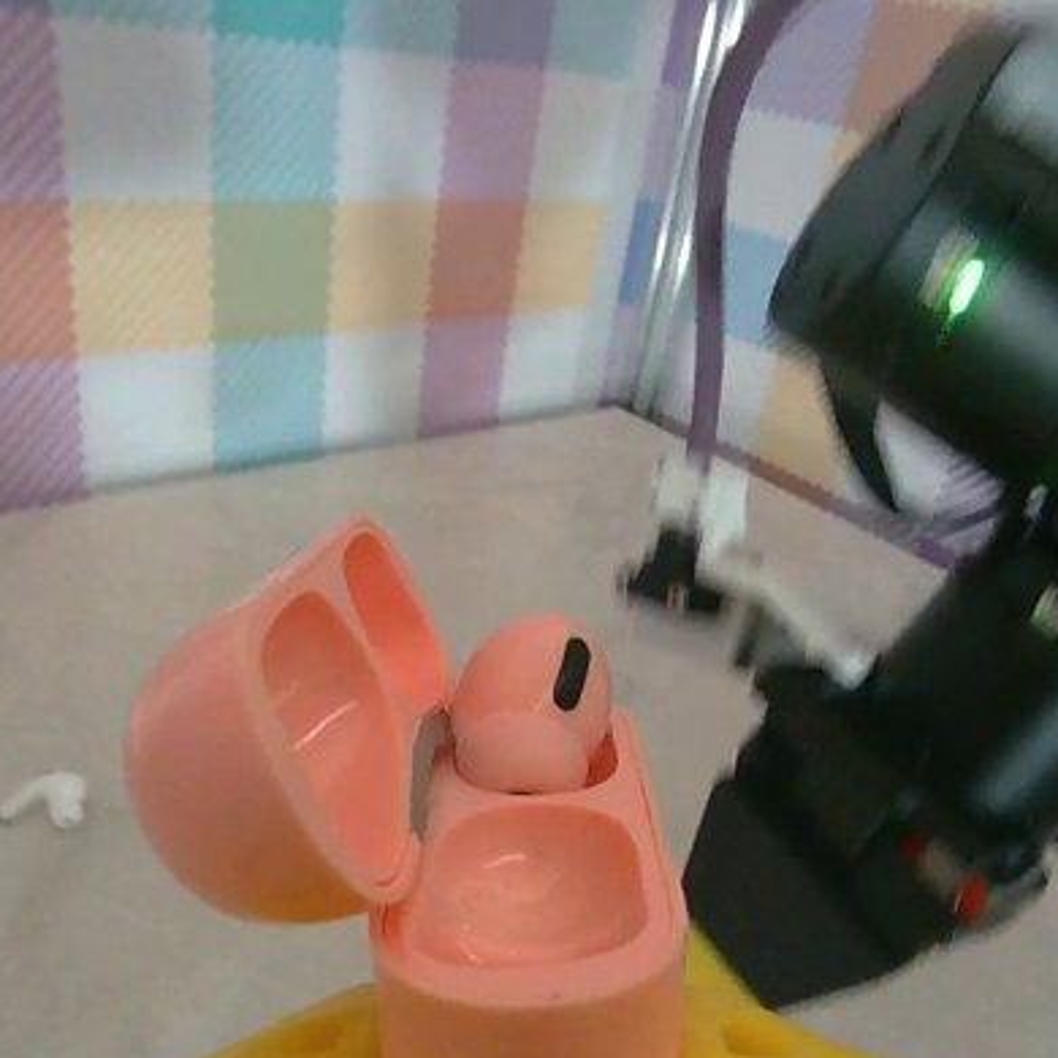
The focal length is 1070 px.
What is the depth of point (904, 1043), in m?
0.387
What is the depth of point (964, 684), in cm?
22.6
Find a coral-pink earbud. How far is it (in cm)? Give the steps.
Position in the image: (533, 698)
Opposite edges: (451, 705), (609, 705)
Span in the image = 609 − 451 = 158 px
True span ≈ 1.5 cm
Depth = focal length × true span / span in the image = 1070 × 1.5 / 158 = 10.2 cm
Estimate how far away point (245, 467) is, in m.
0.738
